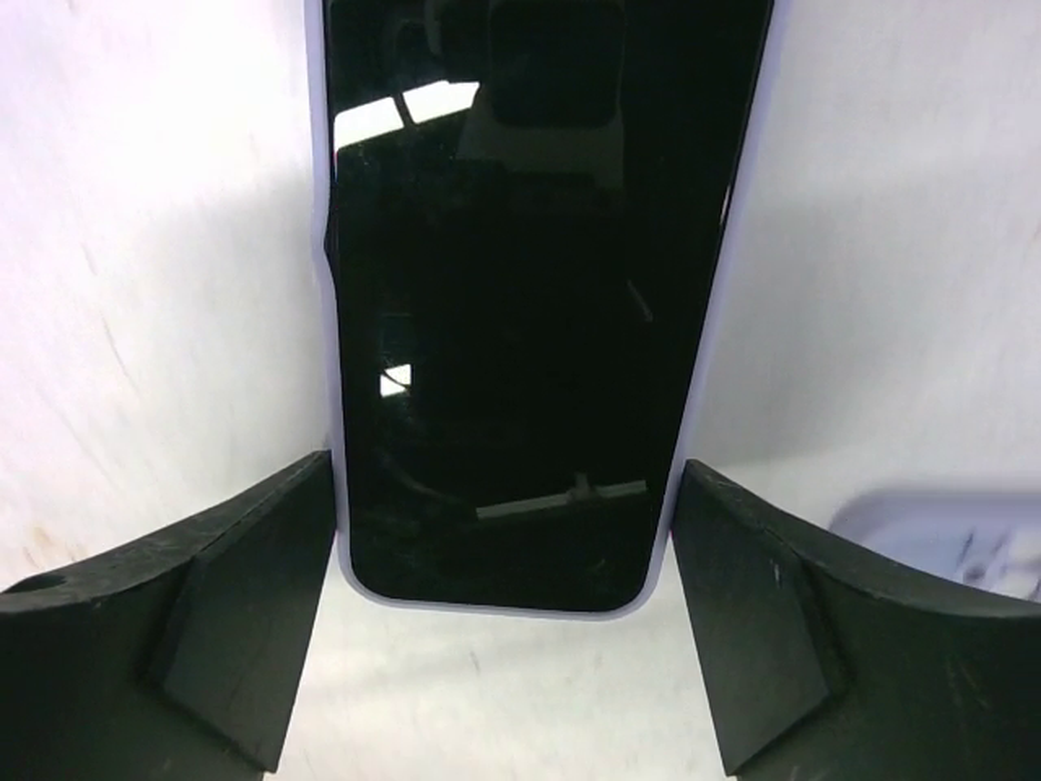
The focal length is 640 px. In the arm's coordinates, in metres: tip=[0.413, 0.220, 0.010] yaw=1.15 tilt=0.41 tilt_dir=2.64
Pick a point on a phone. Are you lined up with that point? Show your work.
Phone: pixel (526, 158)
Going straight down, the gripper lands at: (504, 468)
Error right in the image ≈ 0.003 m
Error up in the image ≈ 0.071 m
Image right, in the arm's axes = (cos(yaw), sin(yaw)) = (cos(1.15), sin(1.15)) = (0.408, 0.913)
Image up, in the arm's axes = (-sin(yaw), cos(yaw)) = (-0.913, 0.408)
Move = error right × image right + error up × image up = 0.003 × (0.408, 0.913) + 0.071 × (-0.913, 0.408) = (-0.064, 0.032) m
New position = tip + move = (0.413, 0.220) + (-0.064, 0.032) = (0.349, 0.252) m
Distance to move = √((-0.064)² + 0.032²) = 0.072 m
Lined up (within 0.02 m)? 0.072 ≥ 0.02, so no
